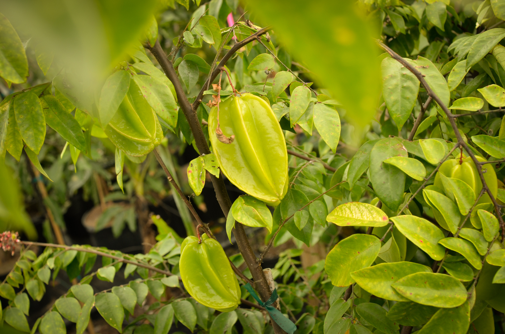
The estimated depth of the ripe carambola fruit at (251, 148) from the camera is 37.0 centimeters.
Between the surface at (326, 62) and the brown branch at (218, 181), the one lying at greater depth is the brown branch at (218, 181).
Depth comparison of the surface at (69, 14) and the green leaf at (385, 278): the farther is the green leaf at (385, 278).
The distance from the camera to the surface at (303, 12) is 13.5 centimeters.
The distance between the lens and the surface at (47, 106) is 38.0 centimeters.
